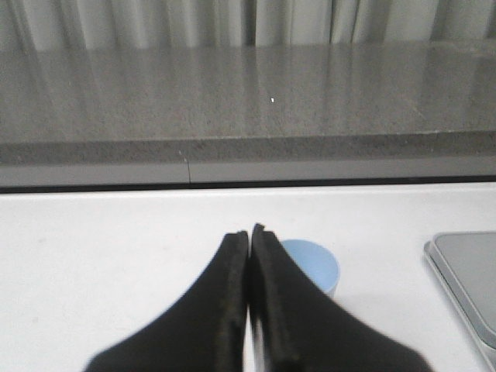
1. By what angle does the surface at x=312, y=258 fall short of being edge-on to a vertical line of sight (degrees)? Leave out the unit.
6
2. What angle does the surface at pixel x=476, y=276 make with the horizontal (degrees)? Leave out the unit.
2
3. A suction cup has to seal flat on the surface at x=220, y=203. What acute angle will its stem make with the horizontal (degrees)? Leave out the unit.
90
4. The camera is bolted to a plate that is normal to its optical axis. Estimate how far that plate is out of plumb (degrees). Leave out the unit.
34
